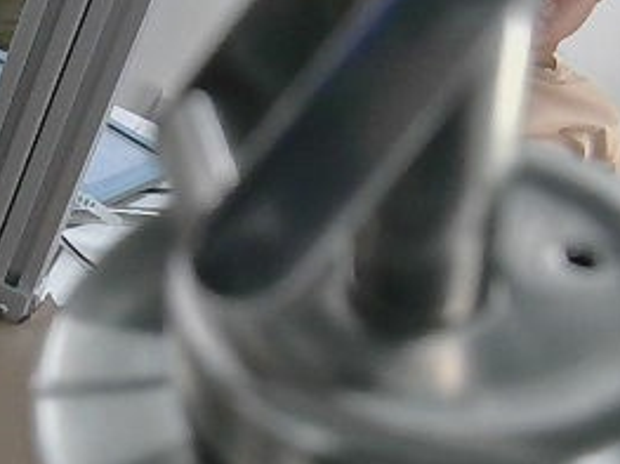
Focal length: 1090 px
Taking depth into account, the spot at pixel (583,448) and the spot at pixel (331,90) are 4 cm apart.
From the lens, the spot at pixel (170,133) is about 13 cm away.
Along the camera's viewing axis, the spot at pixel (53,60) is 59 cm out.
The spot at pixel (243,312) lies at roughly 12 cm from the camera.
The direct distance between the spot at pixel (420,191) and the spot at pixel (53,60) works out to 50 cm.
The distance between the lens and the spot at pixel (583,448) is 11 cm.
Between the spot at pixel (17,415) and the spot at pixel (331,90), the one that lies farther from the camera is the spot at pixel (17,415).
